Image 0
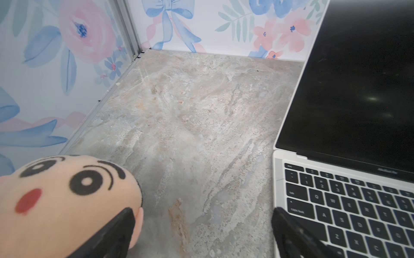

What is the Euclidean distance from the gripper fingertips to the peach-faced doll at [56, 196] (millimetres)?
about 113 mm
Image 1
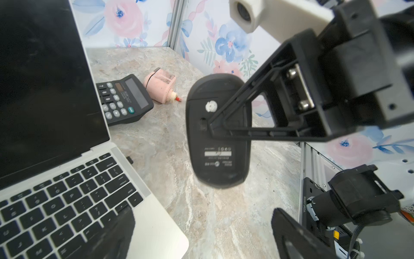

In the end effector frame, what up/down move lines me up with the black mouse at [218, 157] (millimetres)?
up by 12 mm
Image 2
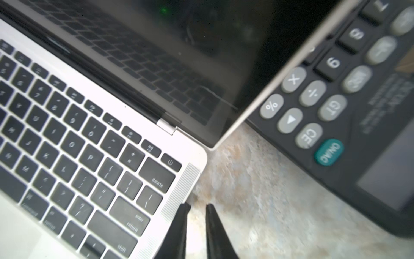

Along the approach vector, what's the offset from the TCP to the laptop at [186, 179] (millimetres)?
about 28 mm
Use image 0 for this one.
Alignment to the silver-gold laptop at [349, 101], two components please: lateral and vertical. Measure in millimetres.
right by 178 mm, up by 39 mm
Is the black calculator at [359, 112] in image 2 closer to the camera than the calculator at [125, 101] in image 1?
yes
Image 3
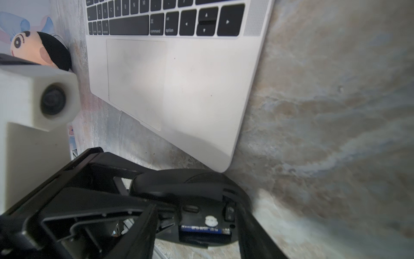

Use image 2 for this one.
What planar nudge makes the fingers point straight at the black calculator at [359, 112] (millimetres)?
right by 98 mm, up by 57 mm
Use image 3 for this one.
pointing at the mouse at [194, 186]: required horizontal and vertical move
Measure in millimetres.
left by 3 mm, up by 6 mm
